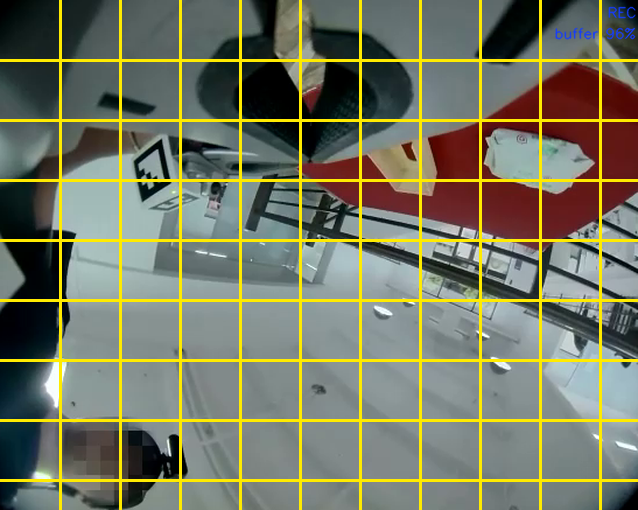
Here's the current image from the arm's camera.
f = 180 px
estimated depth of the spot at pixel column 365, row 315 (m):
6.18
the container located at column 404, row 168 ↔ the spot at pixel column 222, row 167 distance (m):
0.54
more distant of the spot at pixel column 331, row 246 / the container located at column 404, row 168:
spot at pixel column 331, row 246
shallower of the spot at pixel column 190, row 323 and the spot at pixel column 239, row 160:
spot at pixel column 239, row 160
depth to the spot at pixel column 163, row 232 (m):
3.09
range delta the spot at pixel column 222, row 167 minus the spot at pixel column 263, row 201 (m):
-2.35
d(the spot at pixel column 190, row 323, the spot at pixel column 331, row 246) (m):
3.61
